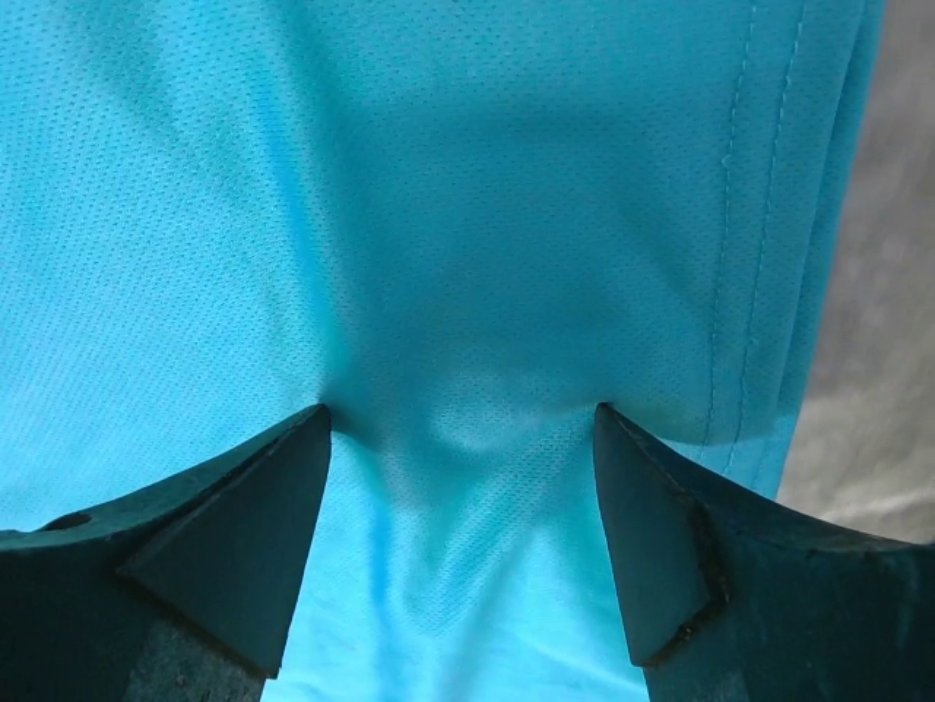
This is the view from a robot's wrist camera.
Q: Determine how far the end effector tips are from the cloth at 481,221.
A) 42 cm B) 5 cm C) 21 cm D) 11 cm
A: B
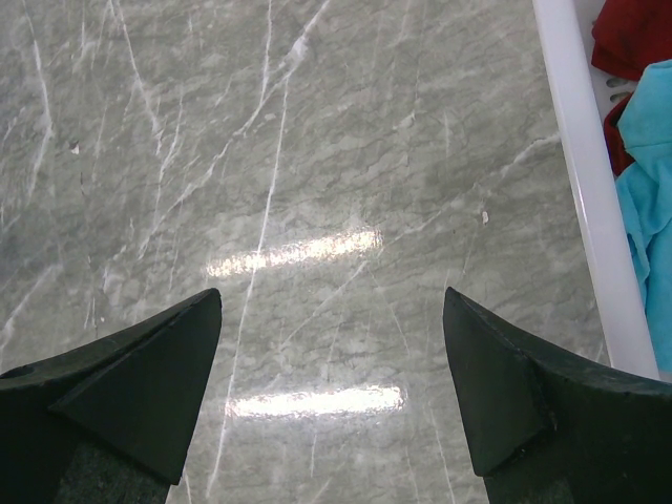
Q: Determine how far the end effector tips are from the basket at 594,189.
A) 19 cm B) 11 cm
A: B
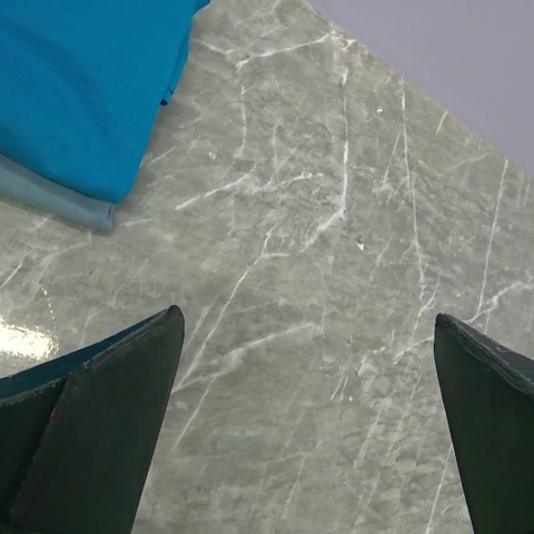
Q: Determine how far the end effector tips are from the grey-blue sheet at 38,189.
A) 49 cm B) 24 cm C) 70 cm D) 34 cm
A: B
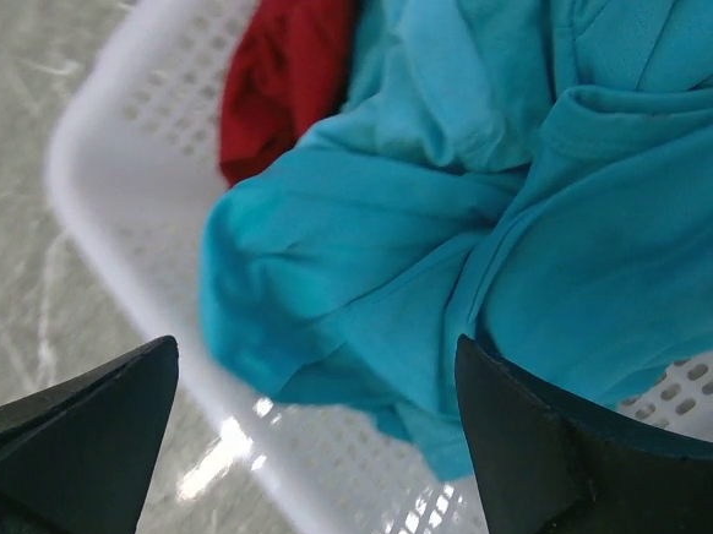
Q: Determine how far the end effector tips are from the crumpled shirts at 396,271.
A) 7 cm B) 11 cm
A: A
